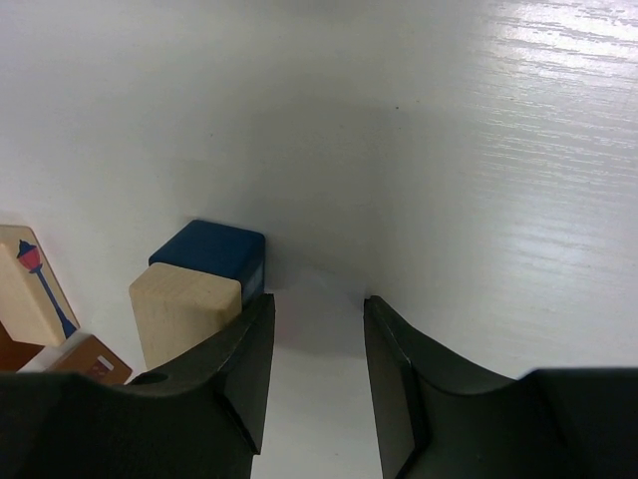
To come at the umbrella-printed block @ (36, 314) from its side facing the gripper, should you approach it from its right or left, in the camera's view? right
In the camera's view, would moving the gripper a little to the right bring it sideways nearer to the brown block @ (92, 359)? no
Which side border of the image, left or right, has more space between it and the umbrella-printed block @ (36, 314)? right
From the wrist camera's view, if the gripper slides left, is it moving toward or away from the brown block @ (92, 359)? toward
